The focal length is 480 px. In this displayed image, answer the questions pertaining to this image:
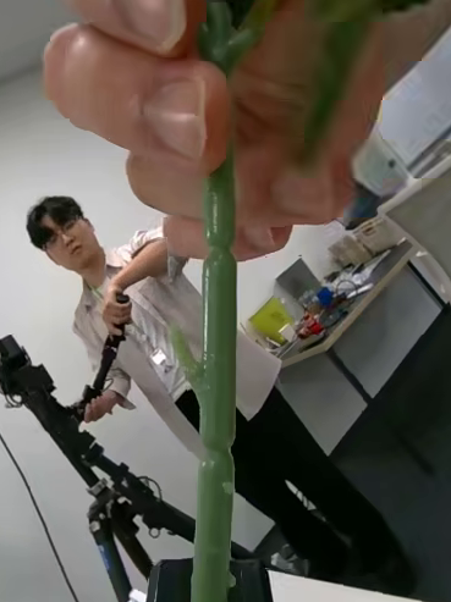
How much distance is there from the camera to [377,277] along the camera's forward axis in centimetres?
226.5

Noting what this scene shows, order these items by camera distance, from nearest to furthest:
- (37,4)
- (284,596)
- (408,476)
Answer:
(284,596)
(408,476)
(37,4)

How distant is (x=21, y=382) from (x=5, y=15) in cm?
208.0

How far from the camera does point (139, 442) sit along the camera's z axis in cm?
225.7

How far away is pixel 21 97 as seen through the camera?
258.4 cm

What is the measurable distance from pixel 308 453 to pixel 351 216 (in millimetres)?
1692

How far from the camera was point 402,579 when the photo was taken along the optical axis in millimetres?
1533

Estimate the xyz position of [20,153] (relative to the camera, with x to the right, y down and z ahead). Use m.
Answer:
(-1.054, -0.758, 2.461)

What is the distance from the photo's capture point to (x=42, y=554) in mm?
1911

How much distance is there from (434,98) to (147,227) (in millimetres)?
2247

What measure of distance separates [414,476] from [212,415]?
2.197 metres

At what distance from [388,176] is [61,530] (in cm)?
252.9

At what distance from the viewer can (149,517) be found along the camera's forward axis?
1.037 meters

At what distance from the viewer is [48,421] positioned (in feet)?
3.384

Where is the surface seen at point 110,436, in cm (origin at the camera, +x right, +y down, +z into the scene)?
(-54.4, 64.3, 221.2)

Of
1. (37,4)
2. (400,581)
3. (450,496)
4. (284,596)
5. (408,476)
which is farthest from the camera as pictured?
(37,4)

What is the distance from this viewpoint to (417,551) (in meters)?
1.620

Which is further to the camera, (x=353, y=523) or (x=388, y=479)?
(x=388, y=479)

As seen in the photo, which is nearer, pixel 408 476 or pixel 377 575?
pixel 377 575

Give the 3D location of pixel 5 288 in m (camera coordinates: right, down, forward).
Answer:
(-1.030, -0.057, 2.204)

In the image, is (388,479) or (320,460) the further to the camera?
(388,479)

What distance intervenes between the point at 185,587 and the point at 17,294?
234.4cm

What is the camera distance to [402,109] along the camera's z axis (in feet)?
10.977
